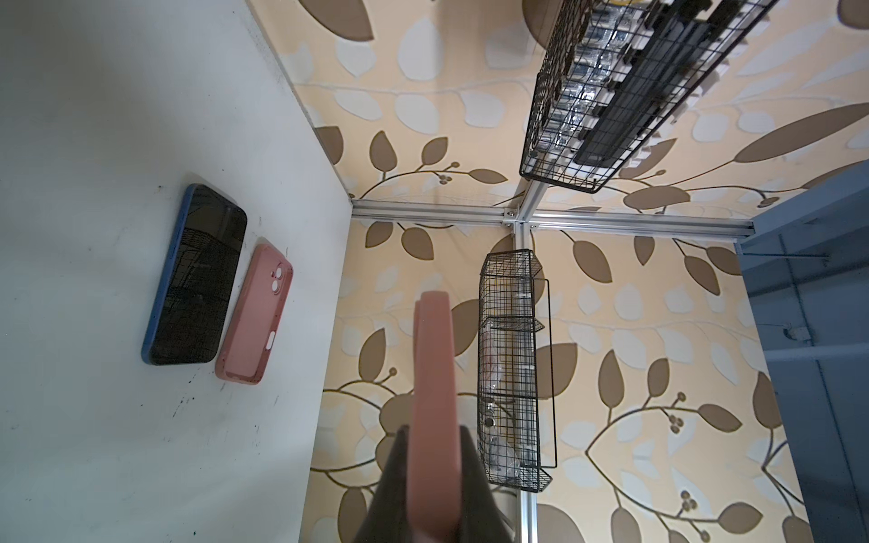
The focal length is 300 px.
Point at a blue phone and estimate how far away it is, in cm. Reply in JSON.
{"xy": [194, 289], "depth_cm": 27.2}
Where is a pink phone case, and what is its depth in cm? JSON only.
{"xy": [242, 359], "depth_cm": 34.4}
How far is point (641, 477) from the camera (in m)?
0.588
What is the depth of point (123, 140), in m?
0.212
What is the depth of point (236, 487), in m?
0.350
